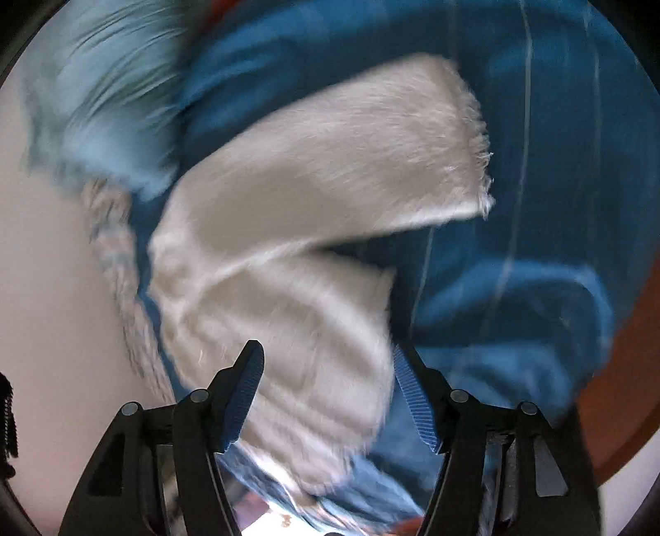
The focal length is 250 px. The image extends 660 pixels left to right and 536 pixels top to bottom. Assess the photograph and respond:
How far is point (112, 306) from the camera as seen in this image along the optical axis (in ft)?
2.779

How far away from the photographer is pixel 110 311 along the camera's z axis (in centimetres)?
84.3

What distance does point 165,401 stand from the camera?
0.902m

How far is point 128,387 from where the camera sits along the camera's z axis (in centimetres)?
98.0

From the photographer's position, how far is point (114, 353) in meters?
0.887

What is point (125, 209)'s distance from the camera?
532 mm
